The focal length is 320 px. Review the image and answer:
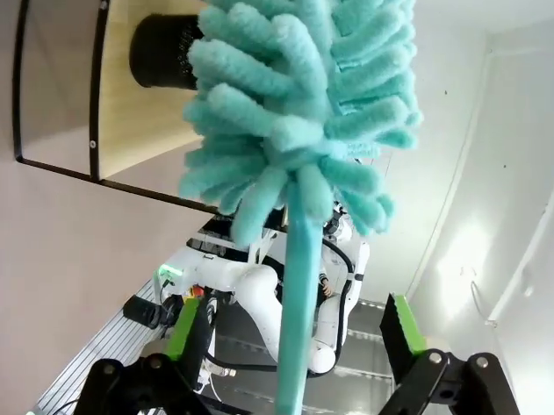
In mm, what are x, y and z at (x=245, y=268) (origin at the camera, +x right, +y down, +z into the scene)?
(-106, 202, 1046)

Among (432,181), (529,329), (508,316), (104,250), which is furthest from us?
(432,181)

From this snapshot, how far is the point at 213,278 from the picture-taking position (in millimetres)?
1027

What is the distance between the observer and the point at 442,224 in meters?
3.56

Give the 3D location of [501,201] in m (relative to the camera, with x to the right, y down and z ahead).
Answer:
(1.947, -0.060, 2.281)

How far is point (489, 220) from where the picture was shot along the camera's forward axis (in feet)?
8.04

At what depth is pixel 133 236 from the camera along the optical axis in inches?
24.30

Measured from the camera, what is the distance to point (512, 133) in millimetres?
2180

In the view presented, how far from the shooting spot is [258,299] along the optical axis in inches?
37.56

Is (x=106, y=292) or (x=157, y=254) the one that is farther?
(x=157, y=254)

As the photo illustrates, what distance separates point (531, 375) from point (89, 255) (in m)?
2.34

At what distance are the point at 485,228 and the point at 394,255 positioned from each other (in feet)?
5.11

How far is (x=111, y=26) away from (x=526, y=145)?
2.77 metres

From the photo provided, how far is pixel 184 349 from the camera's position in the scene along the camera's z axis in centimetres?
10.2

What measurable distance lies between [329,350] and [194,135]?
2.867 feet

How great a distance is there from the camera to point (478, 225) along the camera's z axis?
2635 millimetres

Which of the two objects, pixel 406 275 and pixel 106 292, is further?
pixel 406 275
